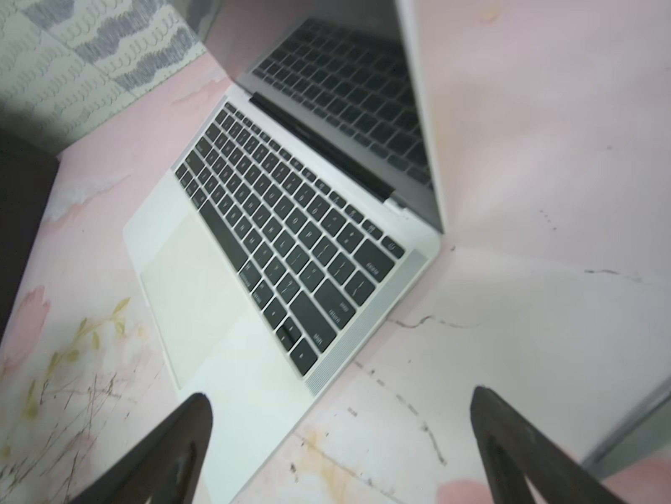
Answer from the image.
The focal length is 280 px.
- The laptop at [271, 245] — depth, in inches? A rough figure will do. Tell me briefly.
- Looking through the camera, the laptop at [271, 245] is about 9 inches away.
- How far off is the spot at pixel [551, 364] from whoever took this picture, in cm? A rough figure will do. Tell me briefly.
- The estimated depth of the spot at pixel [551, 364] from the camera is 14 centimeters.
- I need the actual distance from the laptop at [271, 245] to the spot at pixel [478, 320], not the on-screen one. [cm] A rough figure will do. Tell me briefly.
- From the laptop at [271, 245] to the spot at pixel [478, 320] it is 16 centimeters.
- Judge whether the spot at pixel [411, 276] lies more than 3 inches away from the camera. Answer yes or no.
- Yes.
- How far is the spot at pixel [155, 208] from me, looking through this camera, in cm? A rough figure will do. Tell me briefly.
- Along the camera's viewing axis, the spot at pixel [155, 208] is 33 centimeters out.
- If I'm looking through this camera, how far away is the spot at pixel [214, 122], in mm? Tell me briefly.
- Looking through the camera, the spot at pixel [214, 122] is about 325 millimeters away.
